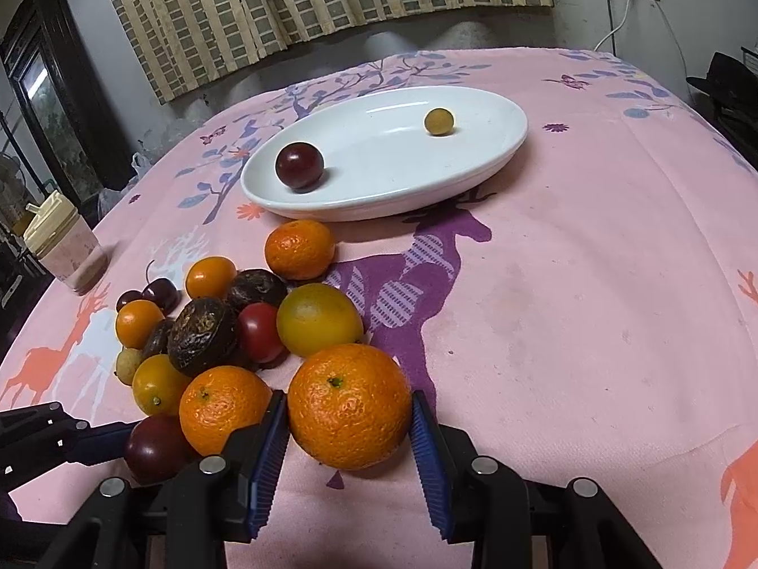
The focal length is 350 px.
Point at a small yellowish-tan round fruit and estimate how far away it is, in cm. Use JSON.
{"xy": [438, 122], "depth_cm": 28.3}
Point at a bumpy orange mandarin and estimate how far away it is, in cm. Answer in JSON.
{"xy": [349, 407], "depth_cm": 10.1}
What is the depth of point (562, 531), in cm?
5.9
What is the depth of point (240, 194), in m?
0.334
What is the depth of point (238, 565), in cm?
11.2
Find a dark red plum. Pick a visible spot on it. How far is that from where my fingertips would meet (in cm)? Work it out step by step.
Where the fingertips would meet: at (353, 407), depth ≈ 12.9 cm
Dark red plum: at (299, 166), depth ≈ 26.7 cm
Forward = object depth - fingertip depth = 26.7 - 12.9 = 13.8 cm
Right of the fingertips ≈ -4.3 cm
Down from the fingertips ≈ -15.5 cm
Straight-line distance = √(forward² + right² + down²) = √(13.8² + (-4.3)² + (-15.5)²) = 21.2 cm
